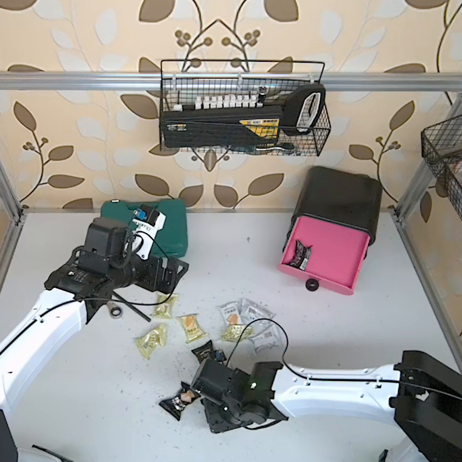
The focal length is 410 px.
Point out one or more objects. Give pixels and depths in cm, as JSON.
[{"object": "white cookie packet orange print", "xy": [231, 311], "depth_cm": 99.3}, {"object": "black tool box in basket", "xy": [210, 121], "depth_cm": 83.4}]
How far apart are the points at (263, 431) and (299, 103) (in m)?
0.689
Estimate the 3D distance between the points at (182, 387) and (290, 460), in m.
0.252
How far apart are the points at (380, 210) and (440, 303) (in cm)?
31.4
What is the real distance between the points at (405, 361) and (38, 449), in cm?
57.6
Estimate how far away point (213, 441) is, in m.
0.821
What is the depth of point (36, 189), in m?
1.215
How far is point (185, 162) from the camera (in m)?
1.133
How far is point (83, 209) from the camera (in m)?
1.260
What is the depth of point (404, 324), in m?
0.987
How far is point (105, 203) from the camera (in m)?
1.200
